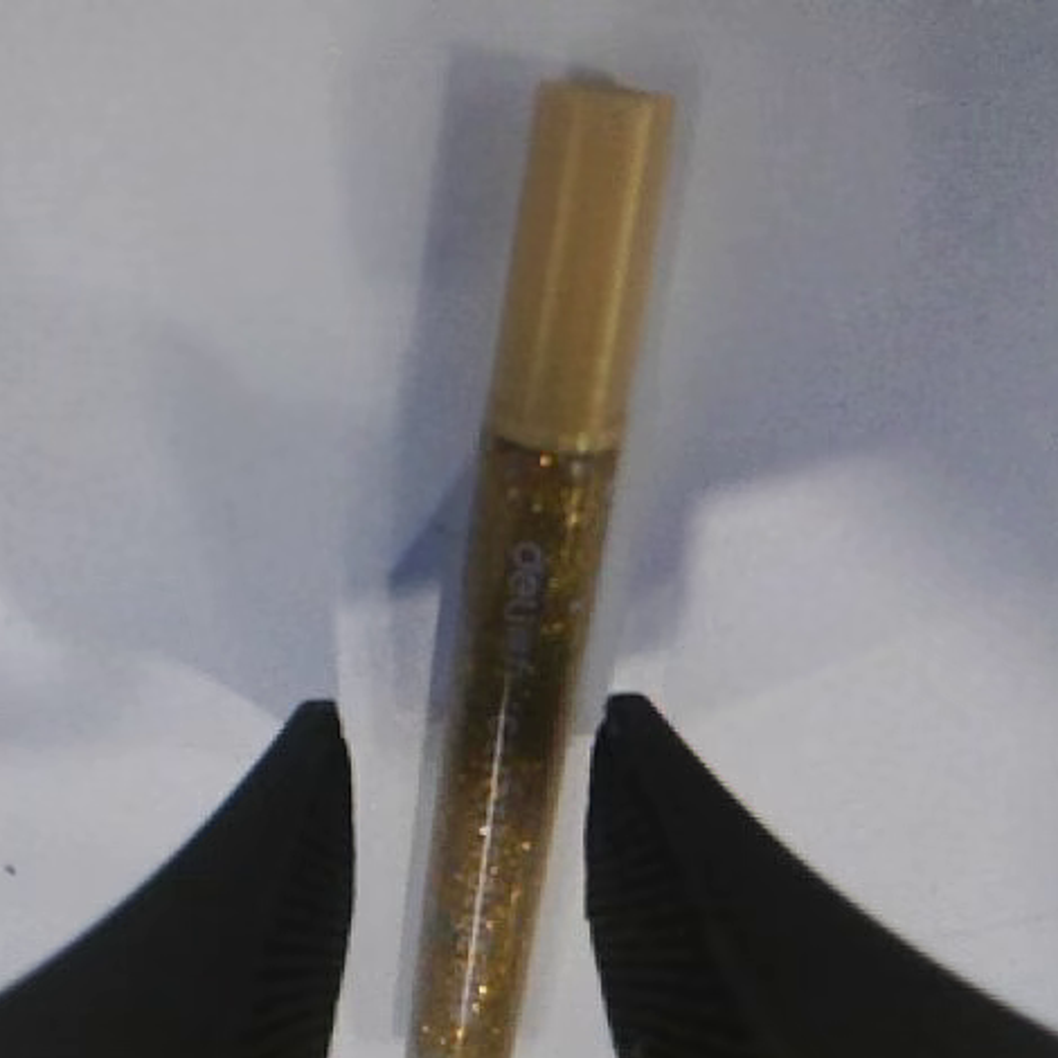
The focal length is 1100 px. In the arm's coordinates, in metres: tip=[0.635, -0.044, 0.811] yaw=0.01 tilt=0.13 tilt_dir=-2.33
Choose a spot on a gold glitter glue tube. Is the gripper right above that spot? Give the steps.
Gold glitter glue tube: at (527, 674)
Spot straight below the gripper: (464, 711)
Offset right in the image ~ 0.007 m
Offset up in the image ~ 0.006 m
Image right, in the arm's axes = (cos(yaw), sin(yaw)) = (cos(0.01), sin(0.01)) = (1.000, 0.010)
Image up, in the arm's axes = (-sin(yaw), cos(yaw)) = (-0.010, 1.000)
Move = offset right * image right + offset up * image up = 0.007 * (1.000, 0.010) + 0.006 * (-0.010, 1.000) = (0.007, 0.006) m
Target = tip + move = (0.635, -0.044) + (0.007, 0.006) = (0.642, -0.038) m
Length of the move = sqrt(0.007**2 + 0.006**2) = 0.009 m
Lined up (within 0.02 m)? 0.009 < 0.02, so yes
